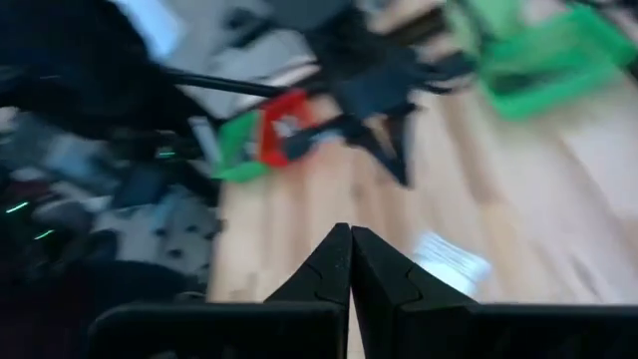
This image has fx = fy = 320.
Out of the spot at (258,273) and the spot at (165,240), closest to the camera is the spot at (258,273).
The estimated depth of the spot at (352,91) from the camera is 24 centimetres.
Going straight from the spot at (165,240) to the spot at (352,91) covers 228 centimetres.
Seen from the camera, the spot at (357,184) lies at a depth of 56 centimetres.
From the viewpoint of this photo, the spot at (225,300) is 59 centimetres away.
